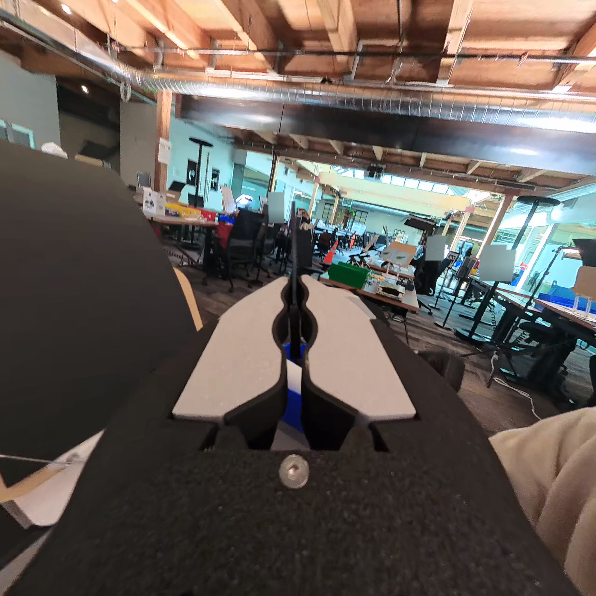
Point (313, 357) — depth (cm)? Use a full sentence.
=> Seen from the camera, point (313, 357) lies at a depth of 7.9 centimetres.
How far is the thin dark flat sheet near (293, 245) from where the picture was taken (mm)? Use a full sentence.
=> The thin dark flat sheet near (293, 245) has a depth from the camera of 147 millimetres.
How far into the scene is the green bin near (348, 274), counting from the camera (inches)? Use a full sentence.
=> Looking through the camera, the green bin near (348, 274) is about 74.1 inches away.
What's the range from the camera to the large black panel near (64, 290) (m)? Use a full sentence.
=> Looking through the camera, the large black panel near (64, 290) is about 0.339 metres away.
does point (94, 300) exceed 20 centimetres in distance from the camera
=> yes
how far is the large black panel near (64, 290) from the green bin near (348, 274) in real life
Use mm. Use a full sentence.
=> The vector from the green bin near (348, 274) to the large black panel near (64, 290) has a length of 1701 millimetres.
